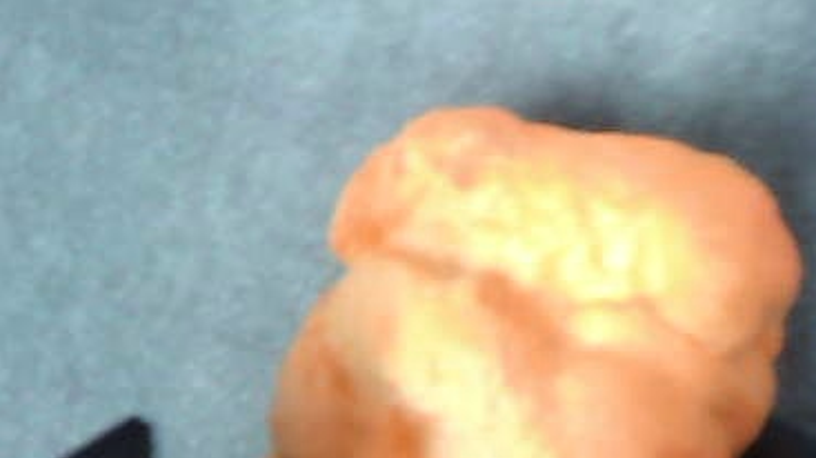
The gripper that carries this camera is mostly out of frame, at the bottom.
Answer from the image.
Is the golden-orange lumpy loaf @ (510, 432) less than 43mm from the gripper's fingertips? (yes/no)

Yes

